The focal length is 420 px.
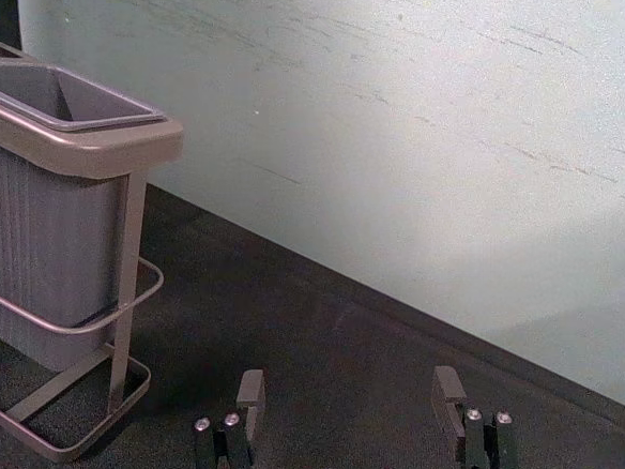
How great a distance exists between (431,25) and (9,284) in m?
0.584

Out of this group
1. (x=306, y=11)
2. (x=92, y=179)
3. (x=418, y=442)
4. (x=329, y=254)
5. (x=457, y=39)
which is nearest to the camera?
(x=92, y=179)

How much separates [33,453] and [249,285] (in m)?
0.191

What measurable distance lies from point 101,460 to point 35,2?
0.882 metres

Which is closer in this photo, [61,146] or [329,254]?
[61,146]

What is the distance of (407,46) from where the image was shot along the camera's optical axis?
596 millimetres

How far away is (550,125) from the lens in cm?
57.3

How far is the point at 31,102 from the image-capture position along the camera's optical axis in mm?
182

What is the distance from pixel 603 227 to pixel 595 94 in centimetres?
19.0

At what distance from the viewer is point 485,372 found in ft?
1.186

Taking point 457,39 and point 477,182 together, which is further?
point 477,182

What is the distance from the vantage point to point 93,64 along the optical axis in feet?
2.578

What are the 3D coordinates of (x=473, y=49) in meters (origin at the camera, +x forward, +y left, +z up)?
(0.569, -0.222, 0.255)

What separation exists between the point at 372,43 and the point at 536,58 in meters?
0.224

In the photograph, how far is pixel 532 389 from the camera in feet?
1.177

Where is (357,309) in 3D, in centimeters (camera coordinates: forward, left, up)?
(38.1, -4.1, -6.8)

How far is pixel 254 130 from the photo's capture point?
28.60 inches

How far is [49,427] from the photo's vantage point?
0.711 ft

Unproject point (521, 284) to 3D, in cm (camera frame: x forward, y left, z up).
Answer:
(67.3, -33.7, -8.0)

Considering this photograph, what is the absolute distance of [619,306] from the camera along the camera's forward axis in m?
0.634

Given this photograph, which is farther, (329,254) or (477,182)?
(329,254)

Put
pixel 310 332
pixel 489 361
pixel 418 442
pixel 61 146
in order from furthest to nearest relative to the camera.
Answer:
pixel 489 361, pixel 310 332, pixel 418 442, pixel 61 146

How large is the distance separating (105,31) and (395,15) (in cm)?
52.0
